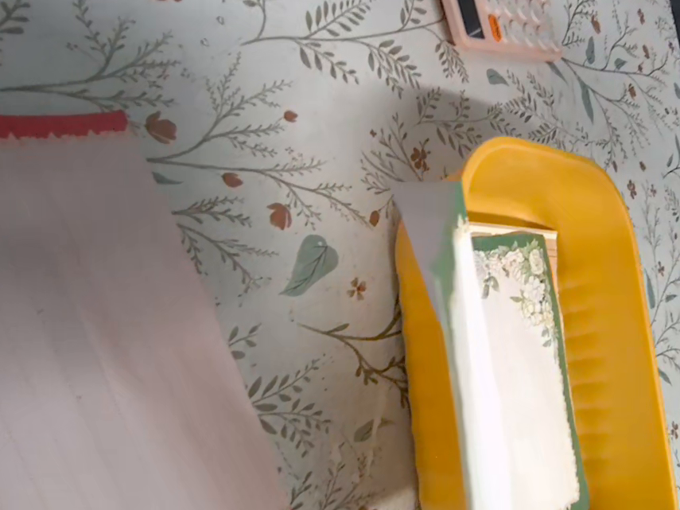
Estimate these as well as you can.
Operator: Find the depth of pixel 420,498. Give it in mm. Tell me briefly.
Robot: Approximately 264 mm.
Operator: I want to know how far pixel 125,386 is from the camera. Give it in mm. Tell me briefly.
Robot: 207 mm or so.
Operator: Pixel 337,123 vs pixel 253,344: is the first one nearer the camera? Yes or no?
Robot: no
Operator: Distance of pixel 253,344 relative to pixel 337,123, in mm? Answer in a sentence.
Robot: I get 112 mm.
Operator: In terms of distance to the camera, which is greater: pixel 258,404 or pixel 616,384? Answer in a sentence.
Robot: Pixel 616,384 is farther.
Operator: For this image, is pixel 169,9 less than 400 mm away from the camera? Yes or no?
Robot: yes
